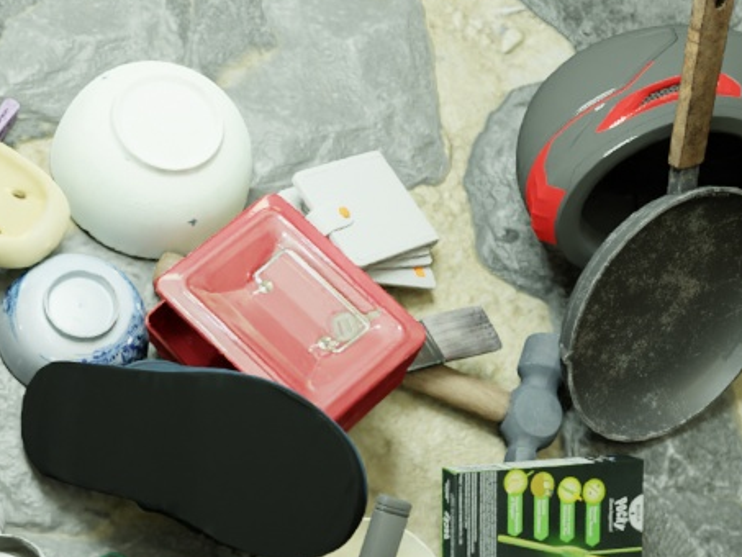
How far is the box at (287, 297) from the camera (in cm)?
103.5
